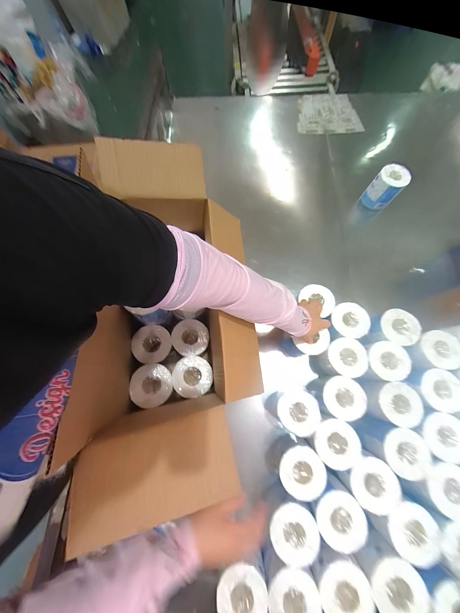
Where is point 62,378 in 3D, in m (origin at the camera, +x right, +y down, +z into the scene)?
(-0.141, 0.061, 0.170)

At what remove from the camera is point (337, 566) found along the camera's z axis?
0.40 m

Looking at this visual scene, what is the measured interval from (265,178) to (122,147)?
88.4 cm

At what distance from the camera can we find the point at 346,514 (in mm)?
416

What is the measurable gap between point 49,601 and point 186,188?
626 mm

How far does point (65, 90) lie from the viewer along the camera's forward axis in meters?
1.39

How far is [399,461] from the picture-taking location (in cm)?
44.0

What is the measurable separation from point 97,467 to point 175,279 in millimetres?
252

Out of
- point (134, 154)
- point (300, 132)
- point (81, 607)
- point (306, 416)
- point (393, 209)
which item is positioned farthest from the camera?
point (300, 132)

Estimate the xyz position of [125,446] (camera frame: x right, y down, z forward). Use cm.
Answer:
(-13.6, 18.1, 26.1)

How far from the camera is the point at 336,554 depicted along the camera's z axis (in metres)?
0.41

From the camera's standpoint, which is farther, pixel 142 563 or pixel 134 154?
pixel 134 154

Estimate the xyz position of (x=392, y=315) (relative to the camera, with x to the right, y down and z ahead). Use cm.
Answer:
(43.7, 2.4, 54.1)

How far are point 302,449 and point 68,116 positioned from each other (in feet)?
7.73

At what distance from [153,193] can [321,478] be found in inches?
27.76

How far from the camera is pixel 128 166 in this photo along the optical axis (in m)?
0.38

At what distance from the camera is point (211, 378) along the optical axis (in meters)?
0.50

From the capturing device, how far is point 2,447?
5.66 inches

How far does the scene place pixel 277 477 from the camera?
51.7cm

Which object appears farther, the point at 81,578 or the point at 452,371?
the point at 452,371

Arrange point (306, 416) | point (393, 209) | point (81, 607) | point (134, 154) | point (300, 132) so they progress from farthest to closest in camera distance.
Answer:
point (300, 132) → point (393, 209) → point (306, 416) → point (134, 154) → point (81, 607)

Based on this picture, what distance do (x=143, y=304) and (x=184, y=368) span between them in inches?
12.61

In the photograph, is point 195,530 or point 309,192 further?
point 309,192
